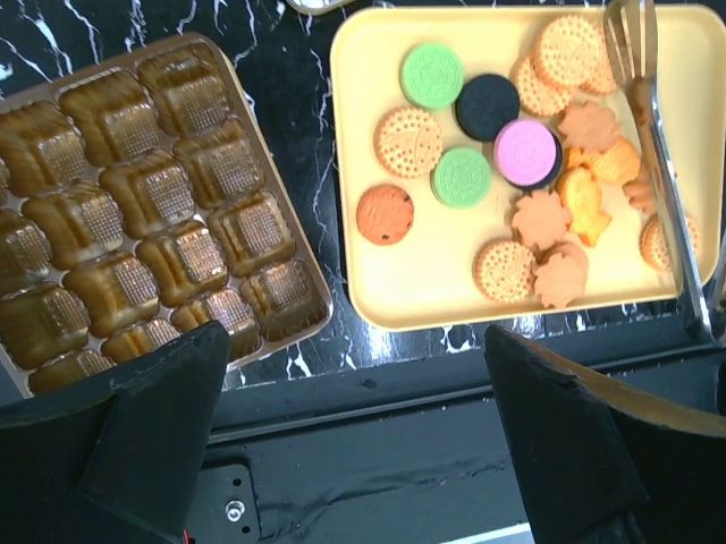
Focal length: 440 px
Operator: Between the yellow tray at (374, 271) and the brown moulded tray at (146, 217), what's closest to the camera?
Robot: the brown moulded tray
Operator: Is it the point at (385, 224) or the point at (700, 253) that's closer to the camera?
Robot: the point at (385, 224)
Operator: If I drew a straight line from the point at (385, 224) to the yellow tray at (374, 271), how long would it be?
Robot: approx. 3.5 centimetres
Operator: What's the as-the-crow-flies distance from the point at (700, 253) to the brown moulded tray at (146, 217)?
Robot: approx. 42.6 centimetres
Operator: What's the z-distance of the point at (81, 232) from the camera?
Robot: approx. 27.7 centimetres
